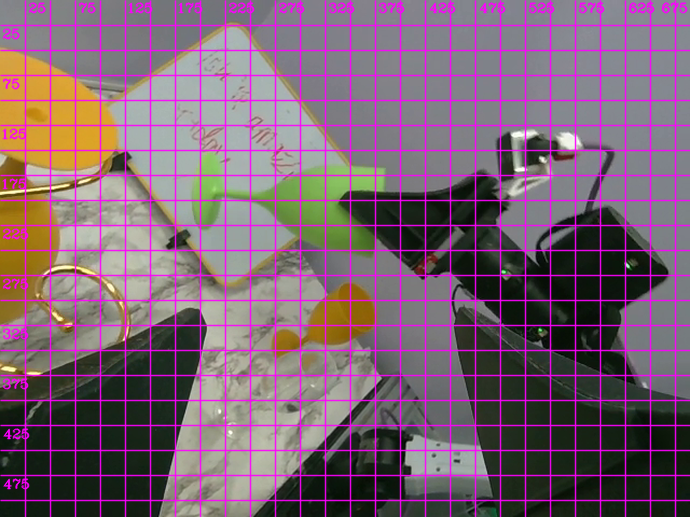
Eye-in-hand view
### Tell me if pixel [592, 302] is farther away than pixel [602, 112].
No

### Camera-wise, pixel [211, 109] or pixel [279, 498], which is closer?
Pixel [279, 498].

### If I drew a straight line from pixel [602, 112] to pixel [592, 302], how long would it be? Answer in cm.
roughly 42.1 cm

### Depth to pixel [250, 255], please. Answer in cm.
Roughly 66.0 cm.

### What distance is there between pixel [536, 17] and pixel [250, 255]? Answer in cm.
The distance is about 56.2 cm.

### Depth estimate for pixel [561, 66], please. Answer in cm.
Roughly 62.4 cm.

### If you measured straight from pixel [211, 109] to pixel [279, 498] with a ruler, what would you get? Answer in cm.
Straight line: 58.2 cm.

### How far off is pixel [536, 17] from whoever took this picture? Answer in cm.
Pixel [536, 17] sits about 62.4 cm away.

